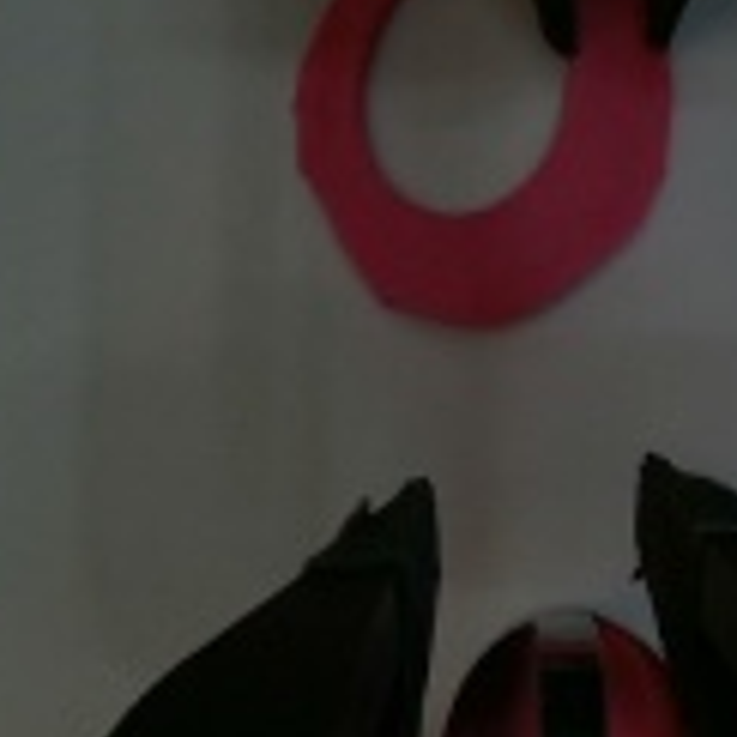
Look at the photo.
pixel (129, 39) depth estimate (centimetres) ... 24.5
camera-to-pixel (9, 413) distance (centimetres) ... 23.6
pixel (51, 317) distance from viewpoint (centimetres) ... 23.7
